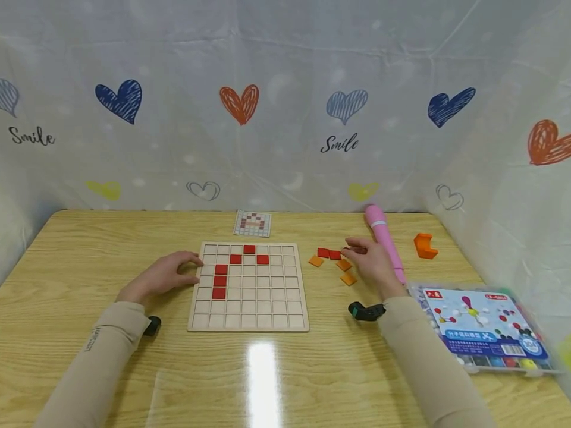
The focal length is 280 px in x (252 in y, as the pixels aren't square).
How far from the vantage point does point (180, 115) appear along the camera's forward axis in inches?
20.03

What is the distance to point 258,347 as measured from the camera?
0.487 metres

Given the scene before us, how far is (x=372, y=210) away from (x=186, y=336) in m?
0.528

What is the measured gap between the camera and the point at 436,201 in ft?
2.521

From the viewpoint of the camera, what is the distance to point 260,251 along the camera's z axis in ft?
2.084

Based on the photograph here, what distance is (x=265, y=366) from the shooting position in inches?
18.36

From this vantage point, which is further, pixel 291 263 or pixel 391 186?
pixel 391 186

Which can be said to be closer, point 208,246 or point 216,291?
point 216,291

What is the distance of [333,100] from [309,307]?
43.5cm

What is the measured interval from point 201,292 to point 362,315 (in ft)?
0.992

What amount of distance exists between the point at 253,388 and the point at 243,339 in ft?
0.271

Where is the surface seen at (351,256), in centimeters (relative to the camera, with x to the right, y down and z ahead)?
(13.5, 10.0, 60.6)

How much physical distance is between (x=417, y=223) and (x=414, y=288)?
0.805ft

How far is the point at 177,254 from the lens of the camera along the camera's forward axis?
536 millimetres

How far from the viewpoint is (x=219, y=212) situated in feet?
2.358

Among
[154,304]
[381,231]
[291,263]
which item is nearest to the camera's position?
[154,304]

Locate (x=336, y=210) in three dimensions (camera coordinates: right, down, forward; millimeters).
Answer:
(132, -10, 757)

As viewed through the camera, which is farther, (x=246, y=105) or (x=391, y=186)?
(x=391, y=186)

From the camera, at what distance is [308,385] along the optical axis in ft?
1.496

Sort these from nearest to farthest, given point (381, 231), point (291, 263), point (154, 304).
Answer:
point (154, 304) → point (291, 263) → point (381, 231)

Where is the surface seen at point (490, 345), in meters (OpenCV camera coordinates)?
(0.337, 0.241, 0.503)

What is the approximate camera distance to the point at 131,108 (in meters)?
0.485

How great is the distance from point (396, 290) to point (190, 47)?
558 millimetres
